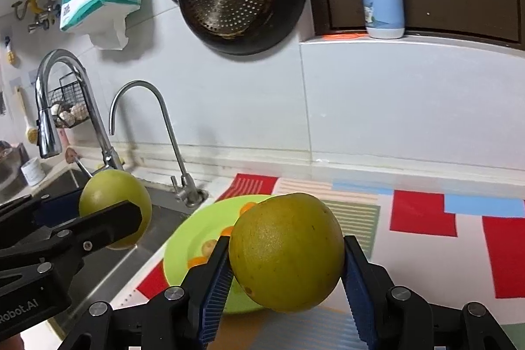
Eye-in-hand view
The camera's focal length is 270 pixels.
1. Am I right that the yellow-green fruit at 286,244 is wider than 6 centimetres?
No
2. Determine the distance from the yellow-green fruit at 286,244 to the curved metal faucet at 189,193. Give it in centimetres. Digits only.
44.4
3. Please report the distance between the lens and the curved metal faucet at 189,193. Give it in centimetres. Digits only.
49.2
